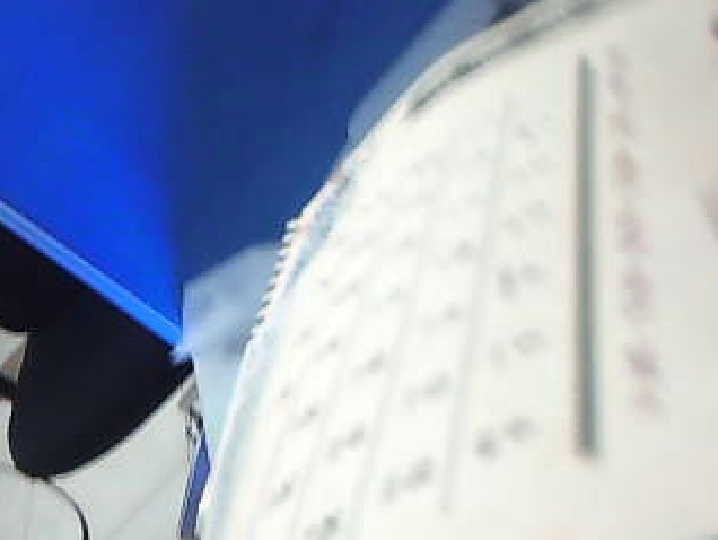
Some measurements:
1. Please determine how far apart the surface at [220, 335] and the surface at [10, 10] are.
20 cm
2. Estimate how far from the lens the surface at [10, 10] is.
50 cm
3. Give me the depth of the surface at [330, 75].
56 cm
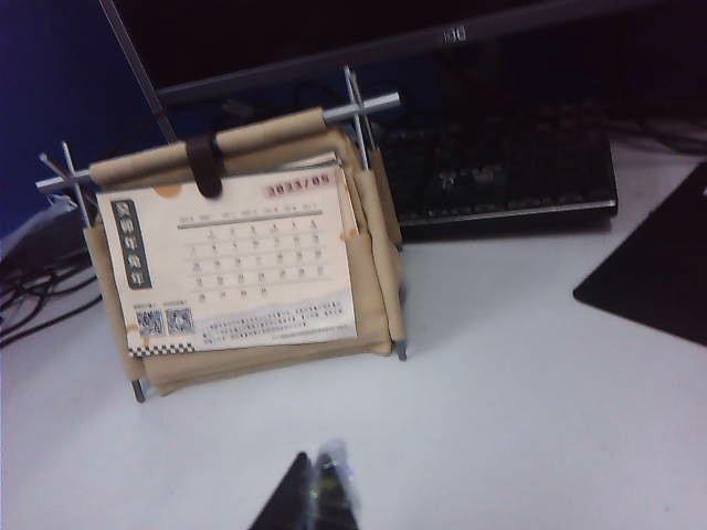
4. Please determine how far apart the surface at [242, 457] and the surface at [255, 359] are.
7 cm
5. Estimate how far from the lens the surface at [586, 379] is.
27 cm
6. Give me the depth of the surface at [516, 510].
23 cm
